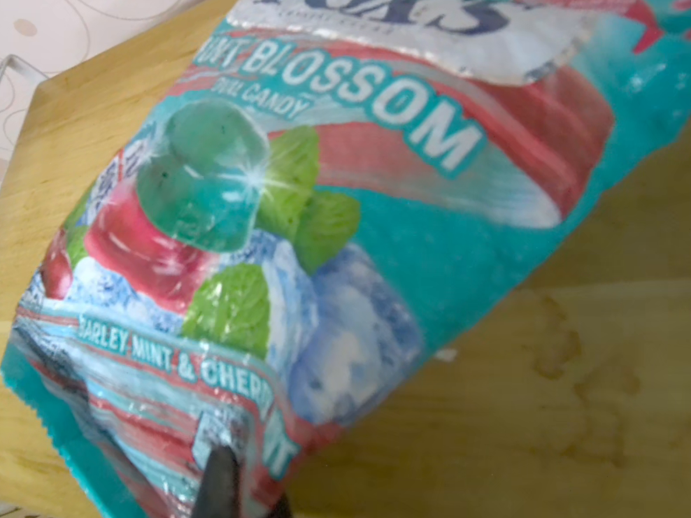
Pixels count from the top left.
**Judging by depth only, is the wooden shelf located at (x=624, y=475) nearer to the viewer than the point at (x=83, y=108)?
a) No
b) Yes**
b)

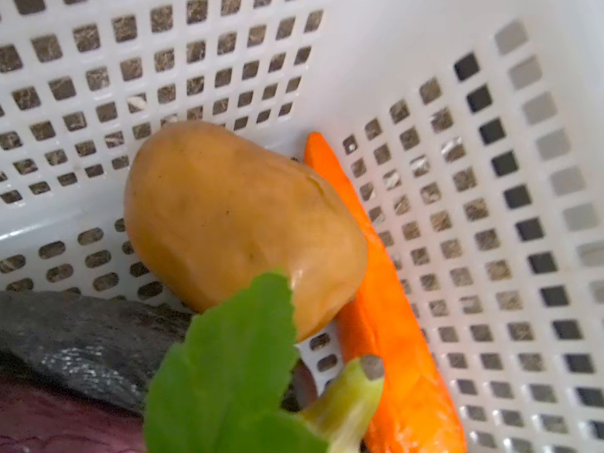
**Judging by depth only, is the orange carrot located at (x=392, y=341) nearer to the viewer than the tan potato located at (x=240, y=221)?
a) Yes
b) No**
b)

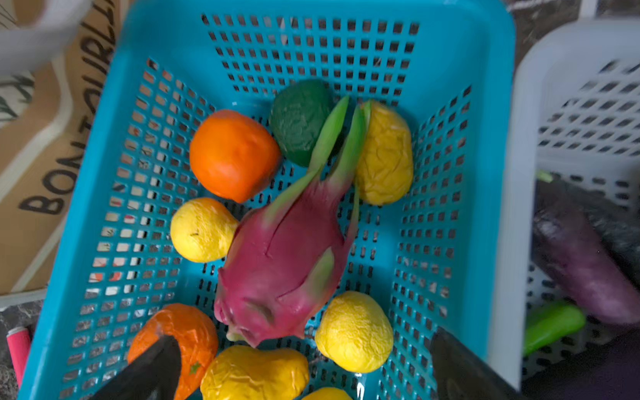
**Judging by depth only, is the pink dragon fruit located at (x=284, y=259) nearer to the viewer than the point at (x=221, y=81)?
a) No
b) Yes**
b)

